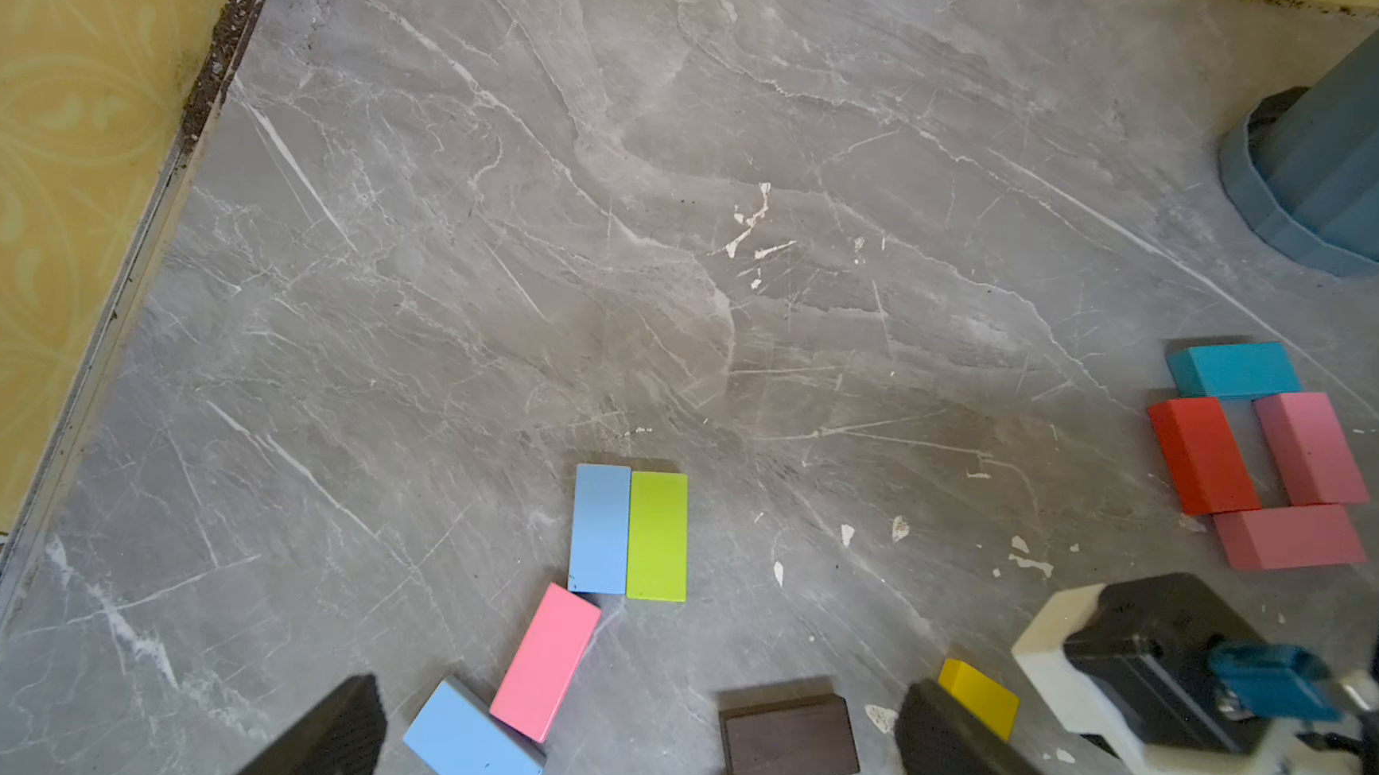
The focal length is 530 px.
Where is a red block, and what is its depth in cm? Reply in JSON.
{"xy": [1201, 450], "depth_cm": 30.0}
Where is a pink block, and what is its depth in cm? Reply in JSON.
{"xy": [549, 655], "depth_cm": 25.4}
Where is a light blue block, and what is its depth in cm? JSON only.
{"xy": [469, 748], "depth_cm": 24.1}
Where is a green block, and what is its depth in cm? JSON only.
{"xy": [660, 493], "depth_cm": 27.9}
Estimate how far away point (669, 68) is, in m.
0.385
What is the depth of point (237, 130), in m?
0.353
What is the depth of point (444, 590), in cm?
27.5
